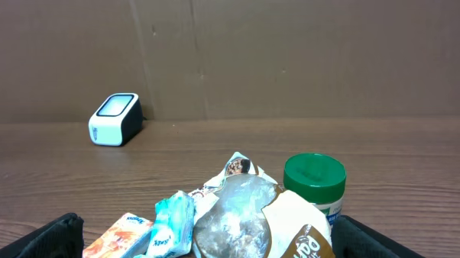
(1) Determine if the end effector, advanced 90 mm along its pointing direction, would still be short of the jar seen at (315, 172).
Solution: Yep.
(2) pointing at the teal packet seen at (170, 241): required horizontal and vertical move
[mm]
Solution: Left 47 mm; down 147 mm.
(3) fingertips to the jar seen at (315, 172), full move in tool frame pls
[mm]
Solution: Right 112 mm; down 79 mm; forward 161 mm.
